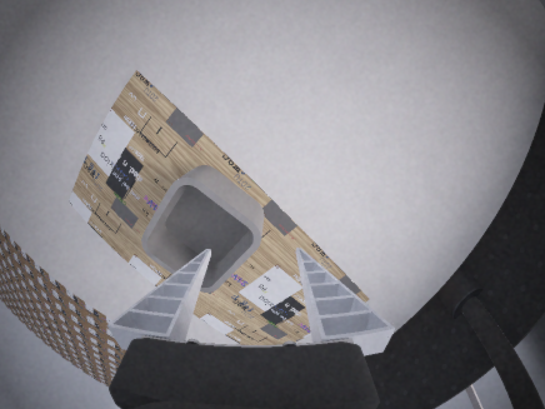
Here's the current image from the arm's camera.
Camera distance of the bin at pixel x=204, y=225?
0.274 meters
depth from camera for the spot at pixel x=411, y=328
0.418 meters
What is the direct line distance between the bin at pixel x=204, y=225 and the spot at pixel x=326, y=154?
0.168 meters
Which is farther away in this picture, the spot at pixel x=320, y=310 or the spot at pixel x=326, y=154?
the spot at pixel x=326, y=154
How far does the spot at pixel x=348, y=74 lie from the point of view of this shot?
0.211 meters
Where along the depth axis is the spot at pixel x=463, y=184, counting from the camera?
0.248 meters
Distance of the spot at pixel x=156, y=84 from the lens?
0.216 meters
What's the camera depth reading for the spot at pixel x=305, y=220?
0.274 meters
